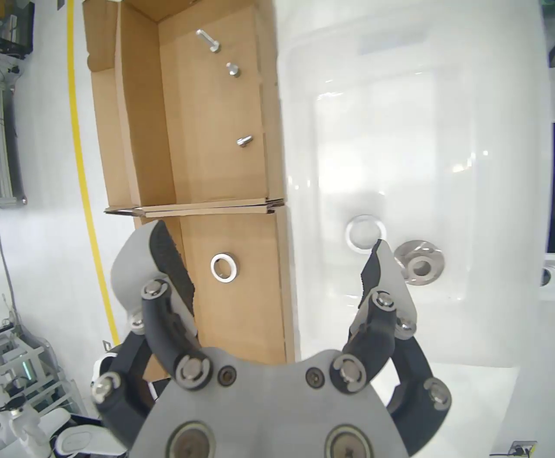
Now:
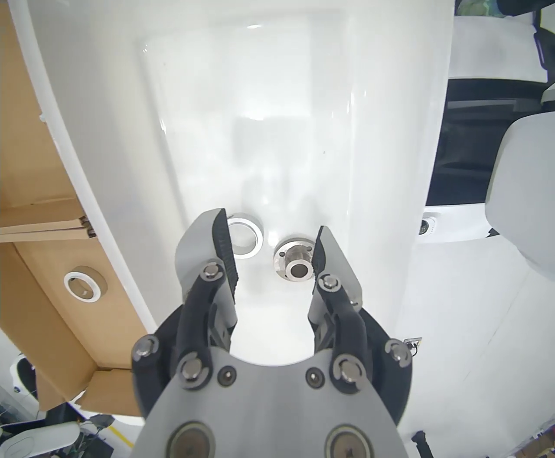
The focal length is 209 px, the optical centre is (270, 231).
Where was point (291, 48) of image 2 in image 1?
[421, 93]
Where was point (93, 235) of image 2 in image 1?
[272, 211]
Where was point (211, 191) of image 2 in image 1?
[345, 195]
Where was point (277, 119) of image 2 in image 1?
[408, 140]
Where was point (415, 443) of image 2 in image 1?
out of view
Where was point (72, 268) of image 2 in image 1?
[220, 252]
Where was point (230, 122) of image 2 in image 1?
[369, 144]
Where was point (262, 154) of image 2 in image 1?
[393, 166]
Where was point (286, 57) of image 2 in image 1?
[417, 99]
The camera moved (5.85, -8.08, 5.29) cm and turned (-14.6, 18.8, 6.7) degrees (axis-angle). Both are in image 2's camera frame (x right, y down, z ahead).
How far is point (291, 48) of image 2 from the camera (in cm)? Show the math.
Same point in image 1: (421, 93)
Lens distortion: too large to triangulate
Depth by eye ≈ 15.8 cm
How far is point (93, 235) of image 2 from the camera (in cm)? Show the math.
Same point in image 1: (272, 211)
Lens distortion: too large to triangulate
Depth by eye ≈ 16.3 cm
